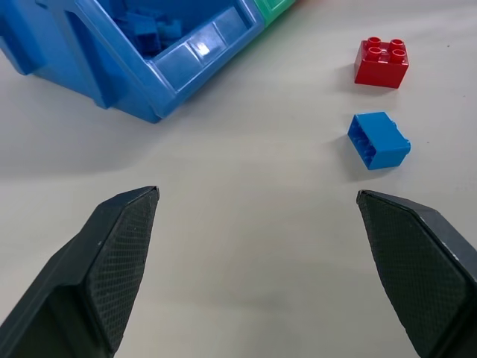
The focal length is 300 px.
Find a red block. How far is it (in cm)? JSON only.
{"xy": [381, 63], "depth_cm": 20.8}
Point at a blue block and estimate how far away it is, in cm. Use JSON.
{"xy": [380, 143], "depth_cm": 16.0}
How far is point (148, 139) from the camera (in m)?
0.185
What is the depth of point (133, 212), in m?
0.079
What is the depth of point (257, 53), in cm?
24.7
